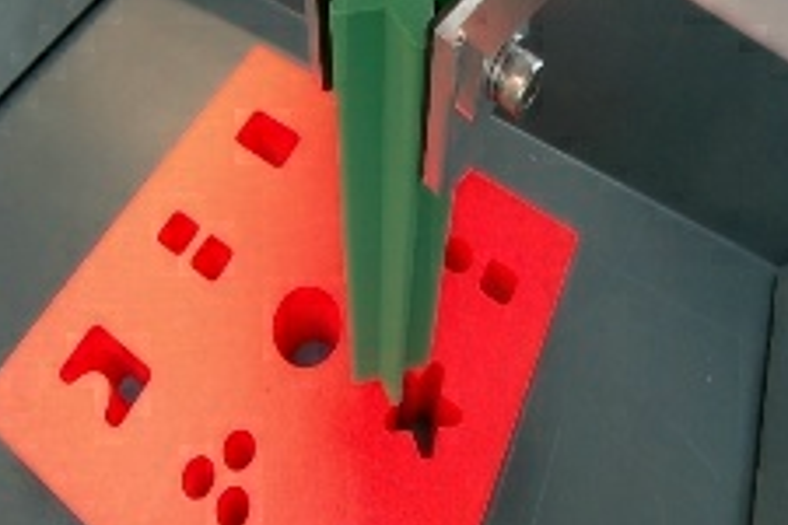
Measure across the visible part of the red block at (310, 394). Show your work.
True size ≈ 23.2 cm
Edges: (85, 261), (489, 500)
Size in pixels = √((489 − 85)² + (500 − 261)²) = 469 px
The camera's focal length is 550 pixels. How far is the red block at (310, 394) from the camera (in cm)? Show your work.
Depth = focal length × true size ÷ size in pixels = 550 × 23.2 ÷ 469 = 27.2 cm
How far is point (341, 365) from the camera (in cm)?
27.8
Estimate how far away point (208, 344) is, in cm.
28.2
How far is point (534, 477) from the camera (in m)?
0.305
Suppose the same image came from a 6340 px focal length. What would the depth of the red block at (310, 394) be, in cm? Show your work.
Depth = focal length × true size ÷ size in pixels = 6340 × 23.2 ÷ 469 = 313.6 cm
